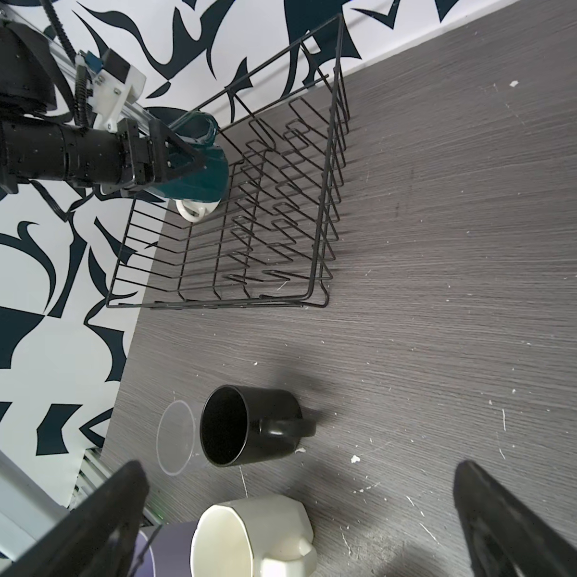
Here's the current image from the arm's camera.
If you slide a card upward over the picture from the bottom, which of the white mug seen at 252,537 or the black mug seen at 252,423 disappears later? the black mug
Looking through the wrist camera, on which side of the gripper would you find the black mug seen at 252,423: left or right? left
